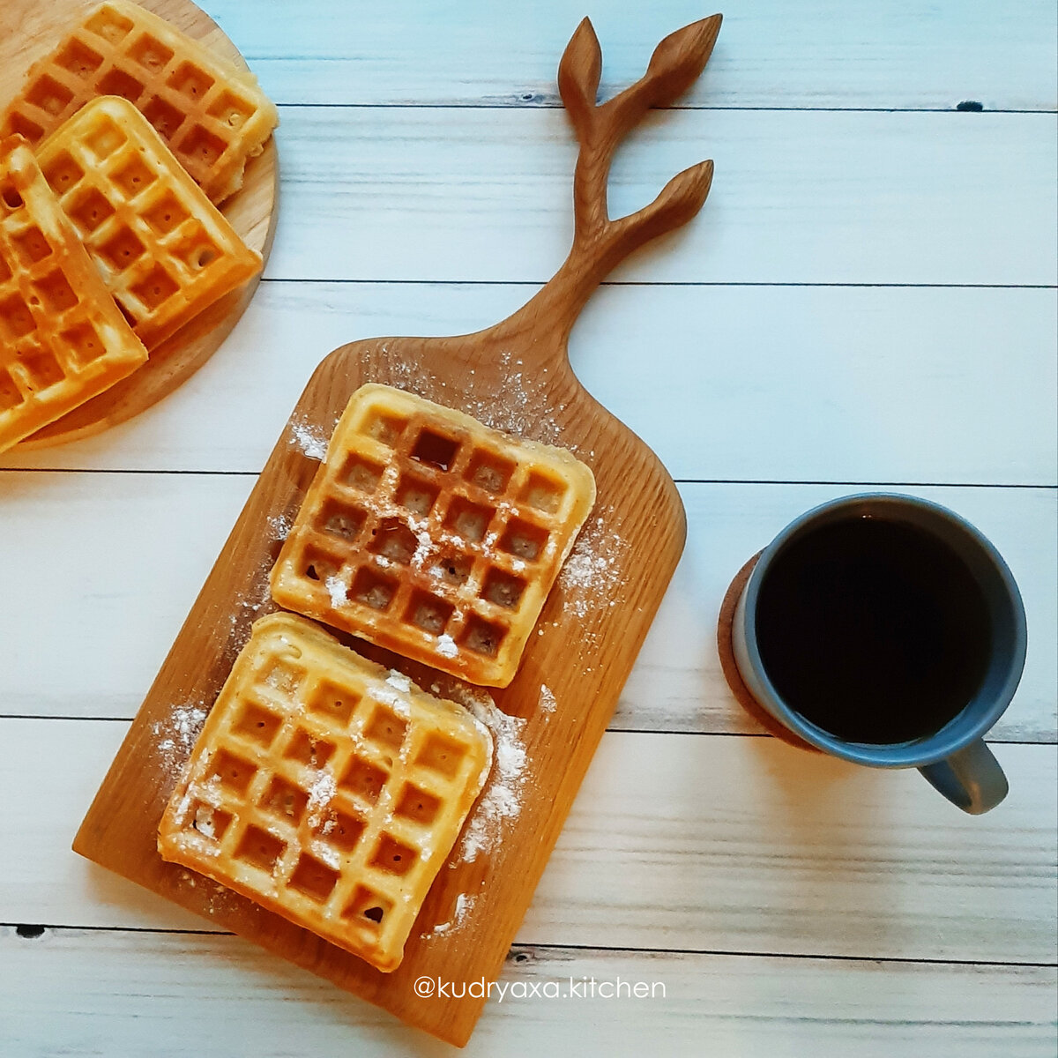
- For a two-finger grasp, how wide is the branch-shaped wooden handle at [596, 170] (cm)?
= 5.0
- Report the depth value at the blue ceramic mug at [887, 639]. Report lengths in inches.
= 19.5
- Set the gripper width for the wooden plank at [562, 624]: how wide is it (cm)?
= 14.9
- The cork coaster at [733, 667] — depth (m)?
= 0.526
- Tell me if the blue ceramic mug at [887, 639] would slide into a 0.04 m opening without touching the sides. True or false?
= False
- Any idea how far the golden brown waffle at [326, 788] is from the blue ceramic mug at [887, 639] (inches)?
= 7.9
